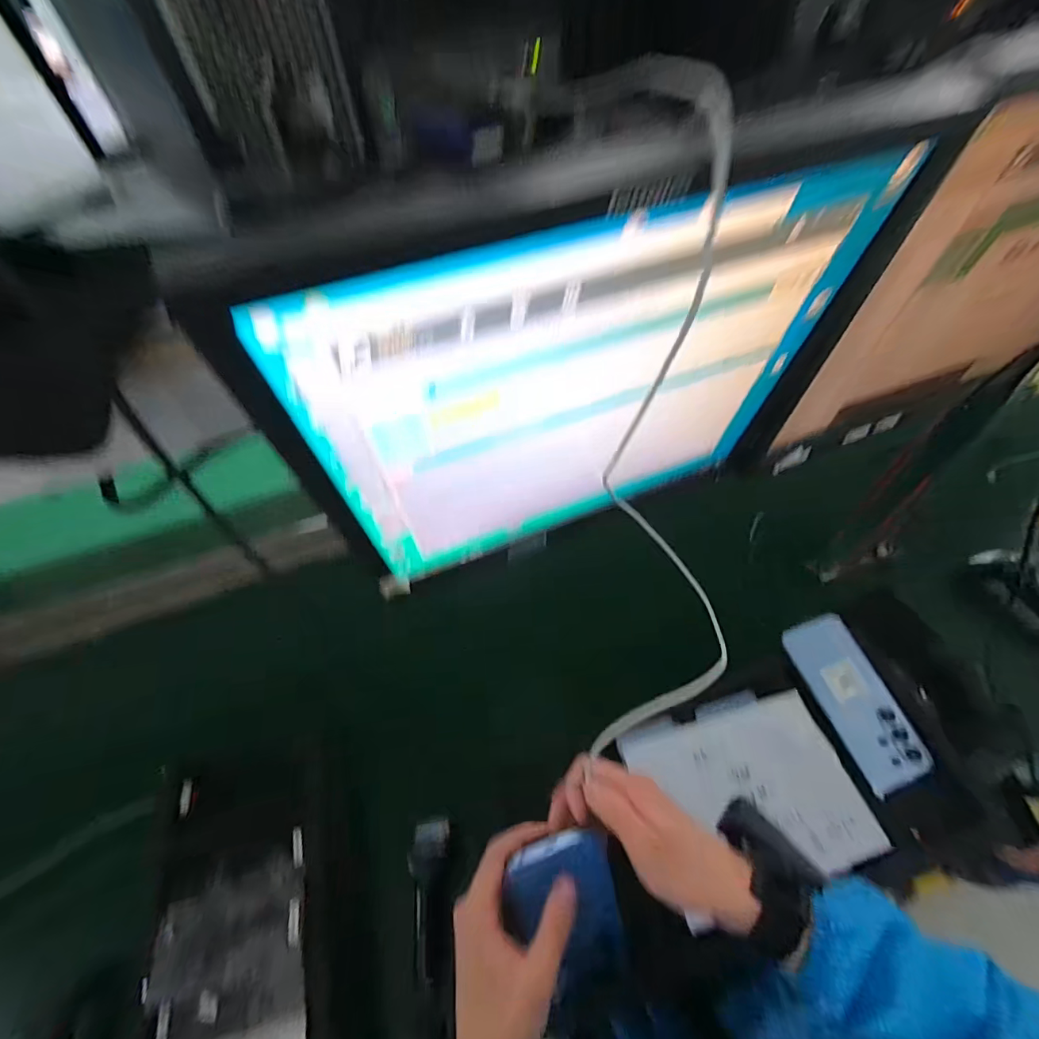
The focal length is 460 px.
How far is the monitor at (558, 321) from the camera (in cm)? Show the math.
Edge pixels: (191, 342), (976, 103)
True size across the line of sight ≈ 54.7 cm
Size in the image = √((976 − 191)² + (342 − 103)²) = 821 px
Distance = focal length × true size / size in the image = 460 × 54.7 / 821 = 30.6 cm
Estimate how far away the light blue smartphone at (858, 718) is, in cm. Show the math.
Edge pixels: (807, 621), (910, 784)
True size across the line of sight ≈ 21.4 cm
Size in the image = √((910 − 807)² + (784 − 621)²) = 193 px
Distance = focal length × true size / size in the image = 460 × 21.4 / 193 = 51.0 cm
